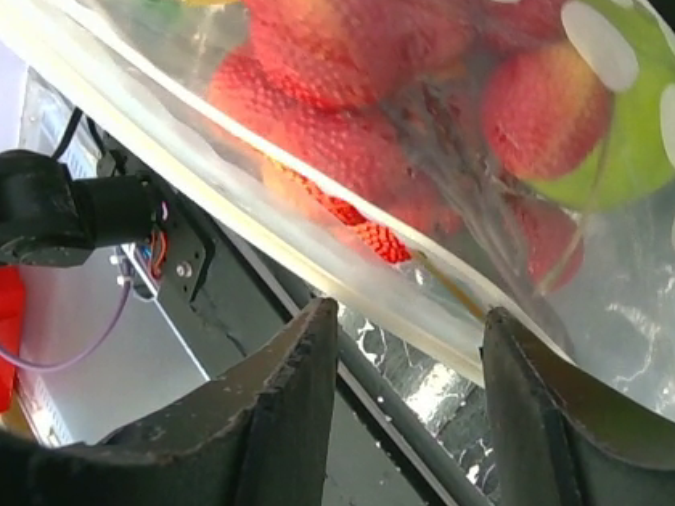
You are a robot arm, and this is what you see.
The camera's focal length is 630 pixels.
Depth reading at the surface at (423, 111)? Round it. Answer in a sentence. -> The estimated depth of the surface at (423, 111) from the camera is 15 cm.
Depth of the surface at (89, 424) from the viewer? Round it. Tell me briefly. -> The depth at the surface at (89, 424) is 82 cm.
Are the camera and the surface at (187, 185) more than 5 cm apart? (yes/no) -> Yes
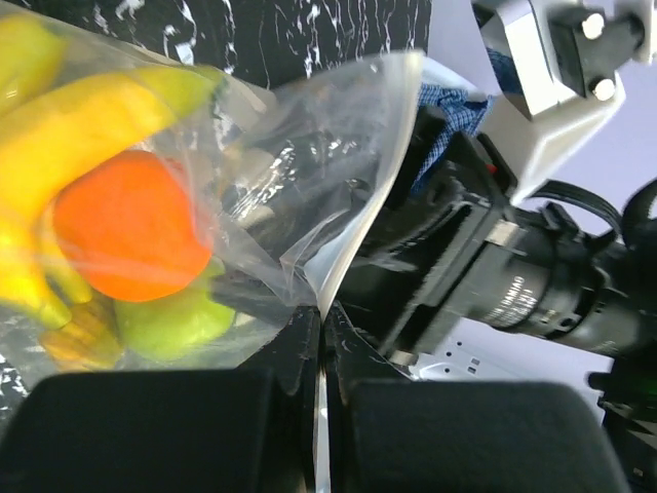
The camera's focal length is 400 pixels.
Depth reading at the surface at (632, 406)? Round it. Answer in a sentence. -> The estimated depth of the surface at (632, 406) from the camera is 19 cm.
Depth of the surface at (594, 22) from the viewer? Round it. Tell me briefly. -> The depth at the surface at (594, 22) is 12 cm.
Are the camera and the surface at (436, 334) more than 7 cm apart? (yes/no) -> Yes
